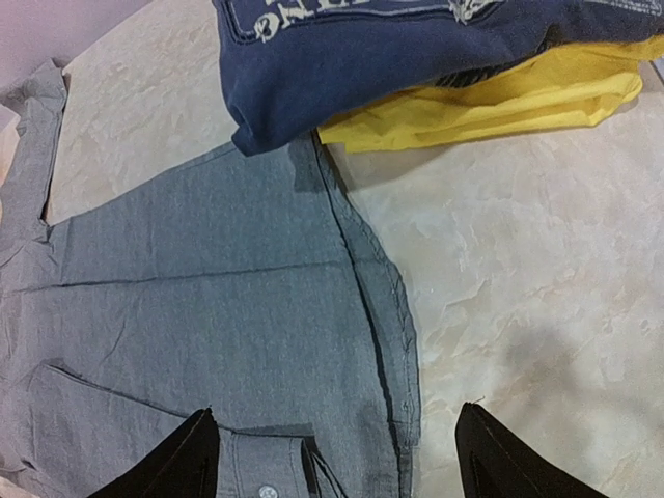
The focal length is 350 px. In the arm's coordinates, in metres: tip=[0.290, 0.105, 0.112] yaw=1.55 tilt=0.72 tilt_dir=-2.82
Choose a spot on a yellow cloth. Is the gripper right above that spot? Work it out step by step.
Yellow cloth: at (573, 85)
Where the gripper would land: (389, 381)
Offset right in the picture: about 0.134 m
Offset up in the picture: about 0.162 m
Picture right, in the arm's axes = (cos(yaw), sin(yaw)) = (cos(1.55), sin(1.55)) = (0.021, 1.000)
Picture up, in the arm's axes = (-sin(yaw), cos(yaw)) = (-1.000, 0.021)
Move = offset right * picture right + offset up * picture up = 0.134 * (0.021, 1.000) + 0.162 * (-1.000, 0.021) = (-0.159, 0.137) m
New position = tip + move = (0.290, 0.105) + (-0.159, 0.137) = (0.131, 0.242) m
Distance to move = sqrt((-0.159)^2 + 0.137^2) = 0.210 m
Lined up (within 0.02 m)? 0.210 >= 0.02, so no
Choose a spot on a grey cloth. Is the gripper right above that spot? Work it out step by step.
Grey cloth: at (229, 287)
Where the gripper would land: (389, 381)
Offset right in the picture: about -0.102 m
Offset up in the picture: about 0.058 m
Picture right, in the arm's axes = (cos(yaw), sin(yaw)) = (cos(1.55), sin(1.55)) = (0.021, 1.000)
Picture up, in the arm's axes = (-sin(yaw), cos(yaw)) = (-1.000, 0.021)
Move = offset right * picture right + offset up * picture up = -0.102 * (0.021, 1.000) + 0.058 * (-1.000, 0.021) = (-0.060, -0.101) m
New position = tip + move = (0.290, 0.105) + (-0.060, -0.101) = (0.230, 0.004) m
Distance to move = sqrt((-0.060)^2 + (-0.101)^2) = 0.117 m
Lined up (within 0.02 m)? 0.117 >= 0.02, so no
